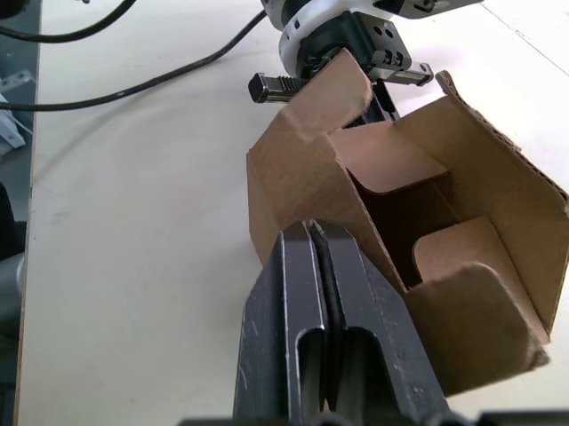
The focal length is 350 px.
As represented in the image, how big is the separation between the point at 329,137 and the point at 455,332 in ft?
0.208

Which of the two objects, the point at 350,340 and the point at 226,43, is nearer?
the point at 350,340

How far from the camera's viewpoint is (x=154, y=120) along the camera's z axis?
247 mm

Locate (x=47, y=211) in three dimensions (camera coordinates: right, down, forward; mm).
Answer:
(-150, 1, 217)

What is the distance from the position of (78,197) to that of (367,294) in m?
0.215

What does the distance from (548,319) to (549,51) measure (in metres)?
0.290

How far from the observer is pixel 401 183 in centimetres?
11.4

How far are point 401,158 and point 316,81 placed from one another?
40 mm

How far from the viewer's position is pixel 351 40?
16.9 centimetres

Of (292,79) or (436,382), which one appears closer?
(436,382)

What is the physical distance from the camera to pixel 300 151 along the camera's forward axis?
4.38 inches

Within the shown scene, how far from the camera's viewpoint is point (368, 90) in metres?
0.101

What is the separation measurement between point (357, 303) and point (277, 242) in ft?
0.071

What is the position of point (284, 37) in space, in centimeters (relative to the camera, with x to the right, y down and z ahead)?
(0.1, -9.4, 18.7)

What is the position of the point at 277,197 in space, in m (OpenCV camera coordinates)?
(-0.002, -0.004, 0.118)

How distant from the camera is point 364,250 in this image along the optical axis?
0.090 m

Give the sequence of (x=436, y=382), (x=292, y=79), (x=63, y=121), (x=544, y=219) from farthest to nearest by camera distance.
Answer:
(x=63, y=121) > (x=292, y=79) > (x=544, y=219) > (x=436, y=382)

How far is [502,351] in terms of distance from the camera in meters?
0.068

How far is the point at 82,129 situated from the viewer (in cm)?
24.8

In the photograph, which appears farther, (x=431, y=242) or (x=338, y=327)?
(x=431, y=242)

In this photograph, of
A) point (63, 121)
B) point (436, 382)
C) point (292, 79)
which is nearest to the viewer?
point (436, 382)

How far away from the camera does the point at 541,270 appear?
0.301ft
